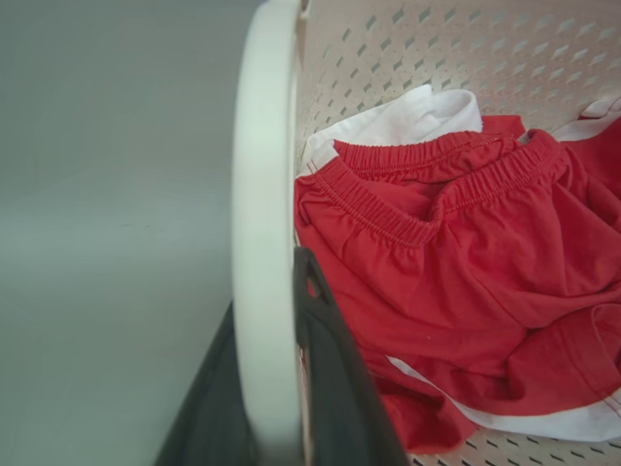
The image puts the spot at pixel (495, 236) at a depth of 16.8 cm.
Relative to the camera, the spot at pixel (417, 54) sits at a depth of 16.9 cm.
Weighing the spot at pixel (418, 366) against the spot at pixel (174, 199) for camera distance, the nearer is the spot at pixel (418, 366).
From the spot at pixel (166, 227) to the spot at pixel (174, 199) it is 2.7 cm.
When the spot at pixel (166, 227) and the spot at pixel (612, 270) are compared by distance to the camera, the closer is the spot at pixel (612, 270).
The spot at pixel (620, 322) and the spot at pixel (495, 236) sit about 8.9 cm from each other.
